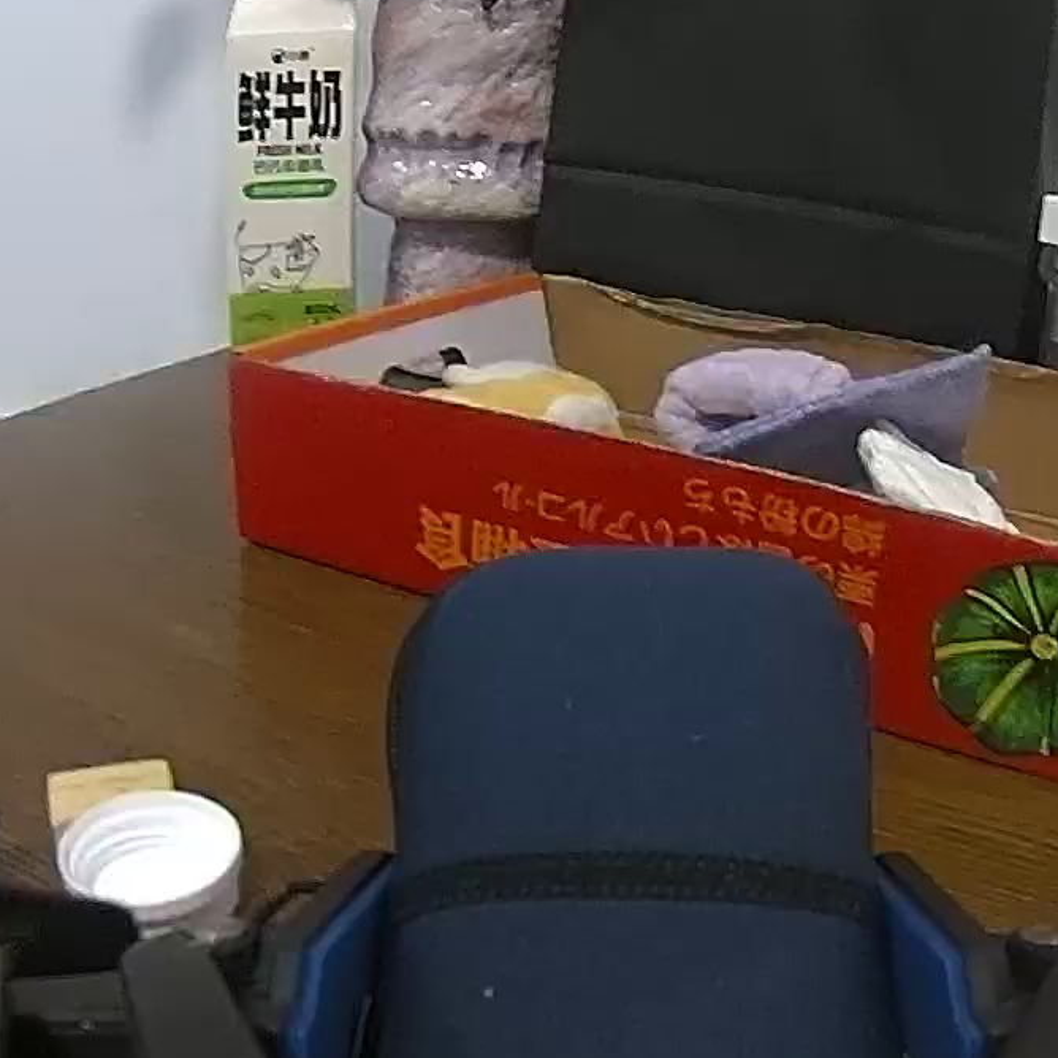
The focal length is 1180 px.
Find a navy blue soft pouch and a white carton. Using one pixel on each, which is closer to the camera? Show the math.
Navy blue soft pouch: at (635, 990), depth ≈ 10.3 cm
White carton: at (293, 32), depth ≈ 57.0 cm
Depths: 10.3 < 57.0
Closer: navy blue soft pouch
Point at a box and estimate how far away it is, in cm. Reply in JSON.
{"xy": [407, 490], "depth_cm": 38.1}
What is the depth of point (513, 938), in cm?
10.6
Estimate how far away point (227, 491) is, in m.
0.474
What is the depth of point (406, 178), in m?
0.598
